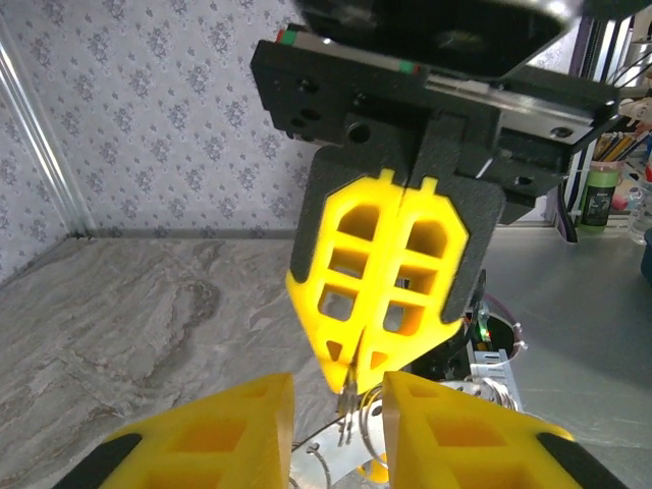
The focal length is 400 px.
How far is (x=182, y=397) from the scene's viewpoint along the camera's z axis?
1.583ft

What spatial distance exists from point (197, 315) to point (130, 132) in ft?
1.400

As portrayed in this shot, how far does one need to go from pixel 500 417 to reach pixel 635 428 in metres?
0.470

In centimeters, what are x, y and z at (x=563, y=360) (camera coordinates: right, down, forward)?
(28.6, 14.1, 48.6)

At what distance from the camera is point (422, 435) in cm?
6.3

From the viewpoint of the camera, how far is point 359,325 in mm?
112

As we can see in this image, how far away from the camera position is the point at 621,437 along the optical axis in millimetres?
400

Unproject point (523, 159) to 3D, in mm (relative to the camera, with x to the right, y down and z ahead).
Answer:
(62, -28, 129)

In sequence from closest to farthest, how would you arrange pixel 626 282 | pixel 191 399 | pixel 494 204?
pixel 494 204 → pixel 191 399 → pixel 626 282

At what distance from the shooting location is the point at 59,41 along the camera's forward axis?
716mm

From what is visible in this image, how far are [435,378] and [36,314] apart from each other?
62.7cm

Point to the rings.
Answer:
(364,431)

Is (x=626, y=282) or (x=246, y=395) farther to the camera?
(x=626, y=282)

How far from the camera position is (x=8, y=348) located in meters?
0.578

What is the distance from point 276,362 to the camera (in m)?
0.521

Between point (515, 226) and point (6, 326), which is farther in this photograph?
point (515, 226)

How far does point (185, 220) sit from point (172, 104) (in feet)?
0.831

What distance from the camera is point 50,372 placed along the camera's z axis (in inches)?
20.97
